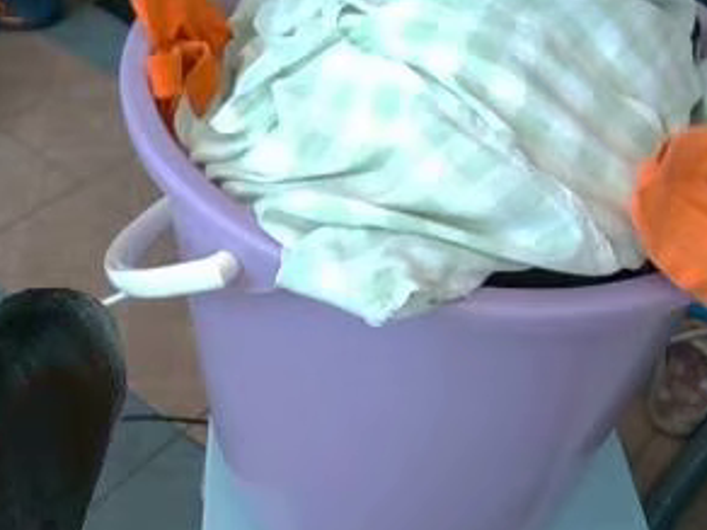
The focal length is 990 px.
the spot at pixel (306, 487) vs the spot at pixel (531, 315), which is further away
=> The spot at pixel (306, 487) is more distant.
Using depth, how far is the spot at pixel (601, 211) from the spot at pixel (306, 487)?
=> My estimate is 244 mm.
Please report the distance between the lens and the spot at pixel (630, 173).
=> Roughly 402 mm.
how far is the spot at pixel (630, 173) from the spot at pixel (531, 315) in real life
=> Best guess: 77 mm.
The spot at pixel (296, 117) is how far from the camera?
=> I'd say 405 mm.
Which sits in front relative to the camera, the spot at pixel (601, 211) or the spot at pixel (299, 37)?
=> The spot at pixel (601, 211) is nearer.
